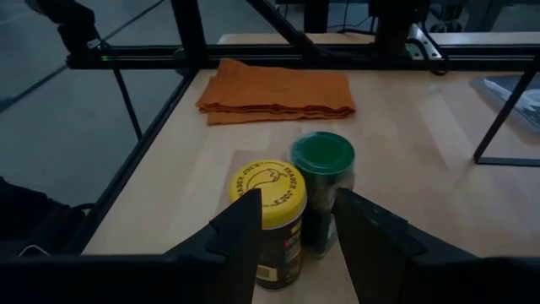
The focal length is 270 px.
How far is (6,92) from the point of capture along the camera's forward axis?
6.623ft

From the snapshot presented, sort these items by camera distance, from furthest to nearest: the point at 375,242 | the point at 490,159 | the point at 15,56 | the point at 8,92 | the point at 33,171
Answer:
1. the point at 15,56
2. the point at 8,92
3. the point at 33,171
4. the point at 490,159
5. the point at 375,242

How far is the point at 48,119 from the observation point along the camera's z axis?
69.92 inches

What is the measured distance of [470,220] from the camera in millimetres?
266

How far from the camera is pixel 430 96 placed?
428mm

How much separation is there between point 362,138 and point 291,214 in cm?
23.4

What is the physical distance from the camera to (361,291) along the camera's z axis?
0.266 ft

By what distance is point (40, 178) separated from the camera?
137.6cm

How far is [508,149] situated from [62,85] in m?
2.687

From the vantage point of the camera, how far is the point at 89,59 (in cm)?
54.4

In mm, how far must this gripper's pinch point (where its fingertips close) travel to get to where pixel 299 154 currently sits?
82

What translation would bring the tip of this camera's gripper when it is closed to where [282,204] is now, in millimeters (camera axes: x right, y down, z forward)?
(-5, 11, 50)

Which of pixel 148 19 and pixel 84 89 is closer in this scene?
pixel 84 89

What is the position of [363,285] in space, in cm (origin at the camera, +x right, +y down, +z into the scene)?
(2.6, 3.8, 8.0)

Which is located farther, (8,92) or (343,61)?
(8,92)

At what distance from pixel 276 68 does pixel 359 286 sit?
1.440 ft

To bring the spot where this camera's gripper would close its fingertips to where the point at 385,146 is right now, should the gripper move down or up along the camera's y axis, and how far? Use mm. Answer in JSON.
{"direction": "up", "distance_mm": 27}

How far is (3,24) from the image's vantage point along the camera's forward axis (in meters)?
3.155

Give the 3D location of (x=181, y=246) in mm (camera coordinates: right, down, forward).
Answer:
(-21, 21, 62)

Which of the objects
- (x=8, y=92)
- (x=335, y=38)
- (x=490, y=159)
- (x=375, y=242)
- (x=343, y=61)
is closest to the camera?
(x=375, y=242)

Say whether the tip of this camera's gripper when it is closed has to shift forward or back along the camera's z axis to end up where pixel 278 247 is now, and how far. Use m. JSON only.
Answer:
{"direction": "forward", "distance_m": 0.070}

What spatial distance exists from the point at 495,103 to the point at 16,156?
2089 mm

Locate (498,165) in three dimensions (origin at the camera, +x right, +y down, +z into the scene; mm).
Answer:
(264, 14, 317)

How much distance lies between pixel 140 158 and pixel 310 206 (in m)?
0.256

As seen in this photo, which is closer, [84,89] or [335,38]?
[335,38]

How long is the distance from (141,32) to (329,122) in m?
3.134

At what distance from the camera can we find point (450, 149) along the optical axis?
1.112 feet
